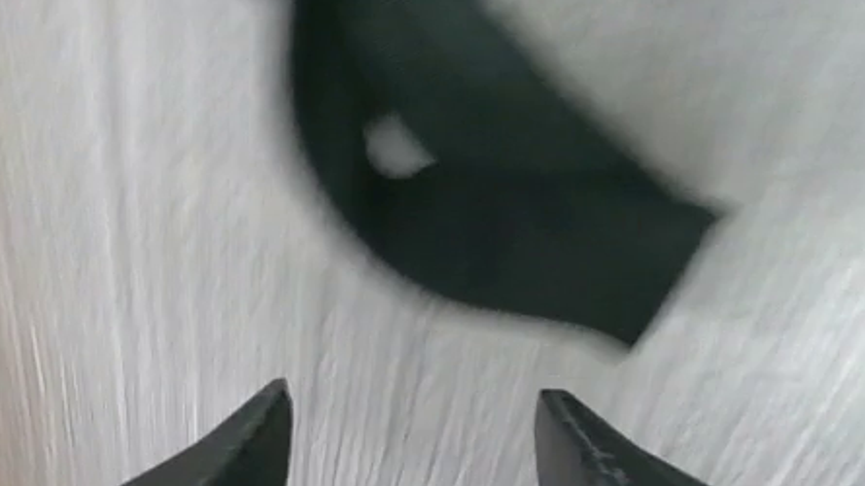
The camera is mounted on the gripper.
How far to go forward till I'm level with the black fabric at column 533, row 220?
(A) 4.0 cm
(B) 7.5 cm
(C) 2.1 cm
(A) 4.0 cm
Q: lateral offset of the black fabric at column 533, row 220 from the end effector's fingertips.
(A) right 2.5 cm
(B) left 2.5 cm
(A) right 2.5 cm
